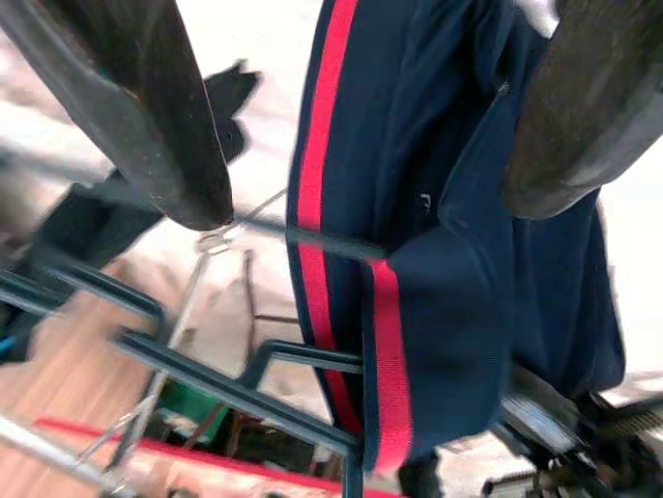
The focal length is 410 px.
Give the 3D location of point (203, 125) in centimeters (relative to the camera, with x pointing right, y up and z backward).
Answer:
(-2.4, 2.4, -7.5)

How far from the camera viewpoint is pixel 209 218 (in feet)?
0.302

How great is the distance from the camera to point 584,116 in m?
0.067

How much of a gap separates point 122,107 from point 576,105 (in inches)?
2.90

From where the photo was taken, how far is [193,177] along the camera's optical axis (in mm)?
75

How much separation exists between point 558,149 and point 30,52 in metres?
0.092

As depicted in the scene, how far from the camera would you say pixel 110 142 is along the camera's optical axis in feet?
0.210

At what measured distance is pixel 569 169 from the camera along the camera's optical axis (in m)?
0.075

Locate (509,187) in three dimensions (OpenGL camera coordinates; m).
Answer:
(0.041, 0.015, -0.097)

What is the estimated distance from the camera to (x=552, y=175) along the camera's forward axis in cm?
8.0

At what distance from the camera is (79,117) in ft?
0.215

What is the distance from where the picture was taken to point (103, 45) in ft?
0.212

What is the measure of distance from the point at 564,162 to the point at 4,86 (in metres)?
1.247

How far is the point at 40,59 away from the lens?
0.216 ft

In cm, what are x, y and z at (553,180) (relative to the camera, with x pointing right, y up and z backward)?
(4.3, 1.4, -8.0)
